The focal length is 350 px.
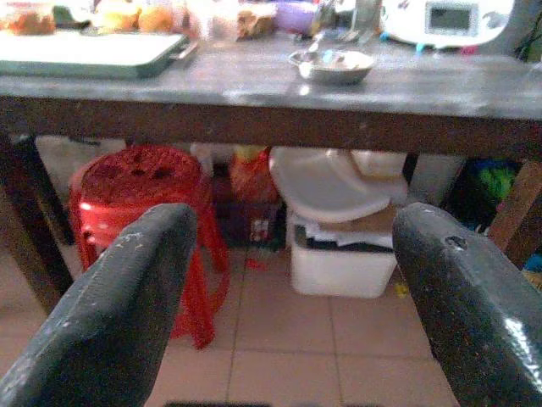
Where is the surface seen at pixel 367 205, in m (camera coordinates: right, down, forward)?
(0.258, 0.005, 0.984)

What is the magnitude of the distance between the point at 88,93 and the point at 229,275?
753mm

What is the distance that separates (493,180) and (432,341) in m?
1.28

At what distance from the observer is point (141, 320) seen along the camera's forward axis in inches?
2.53

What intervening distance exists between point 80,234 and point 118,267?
29.93 inches

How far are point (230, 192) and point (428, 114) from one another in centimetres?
73.7

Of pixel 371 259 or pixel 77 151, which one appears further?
pixel 77 151

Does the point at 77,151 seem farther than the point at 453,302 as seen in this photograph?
Yes

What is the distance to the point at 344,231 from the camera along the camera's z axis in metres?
0.93

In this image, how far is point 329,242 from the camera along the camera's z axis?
94.3cm

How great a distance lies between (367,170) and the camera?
43.17 inches

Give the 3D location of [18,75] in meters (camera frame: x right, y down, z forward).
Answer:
(-0.376, -0.188, 0.499)

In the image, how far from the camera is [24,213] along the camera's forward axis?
67.5 centimetres

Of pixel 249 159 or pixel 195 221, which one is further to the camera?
pixel 249 159

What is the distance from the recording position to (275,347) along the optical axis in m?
0.93

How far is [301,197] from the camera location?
3.284ft

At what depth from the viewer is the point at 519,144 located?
0.53 m
